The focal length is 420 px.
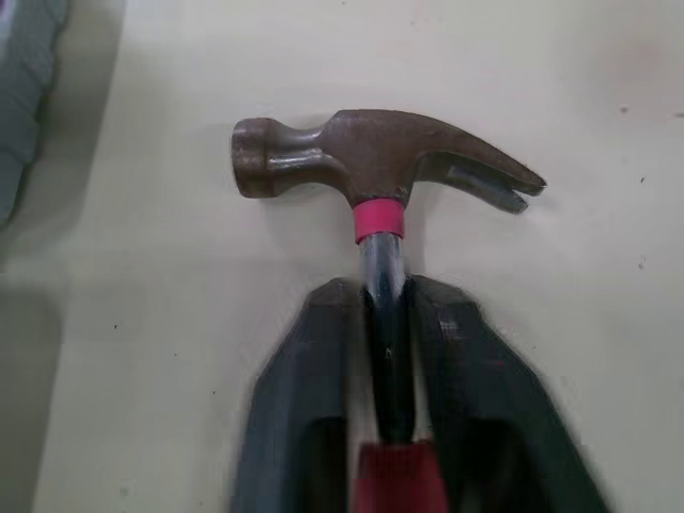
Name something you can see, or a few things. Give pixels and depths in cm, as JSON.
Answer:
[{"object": "hammer", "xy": [375, 161], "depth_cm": 9.9}]

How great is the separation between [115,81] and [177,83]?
0.02 metres

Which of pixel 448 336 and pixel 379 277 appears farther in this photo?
pixel 379 277

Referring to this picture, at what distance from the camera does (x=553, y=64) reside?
0.390 ft

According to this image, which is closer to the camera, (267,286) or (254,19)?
(267,286)

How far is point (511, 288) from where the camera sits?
0.338 ft

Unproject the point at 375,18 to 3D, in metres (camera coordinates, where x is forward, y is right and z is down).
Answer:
(0.127, 0.008, -0.072)

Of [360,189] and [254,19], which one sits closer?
[360,189]

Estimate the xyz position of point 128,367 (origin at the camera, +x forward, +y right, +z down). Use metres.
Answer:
(0.097, -0.052, 0.026)

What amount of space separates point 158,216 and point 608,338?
115 millimetres

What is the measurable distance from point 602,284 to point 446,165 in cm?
4.8

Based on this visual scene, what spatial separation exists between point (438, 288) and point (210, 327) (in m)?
0.06

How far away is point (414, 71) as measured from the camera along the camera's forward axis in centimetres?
12.2

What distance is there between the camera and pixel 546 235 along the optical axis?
107mm

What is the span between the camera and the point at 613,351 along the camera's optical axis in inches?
3.80

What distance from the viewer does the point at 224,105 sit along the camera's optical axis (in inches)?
4.66

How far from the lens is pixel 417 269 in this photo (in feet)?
0.34

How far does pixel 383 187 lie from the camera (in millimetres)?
98
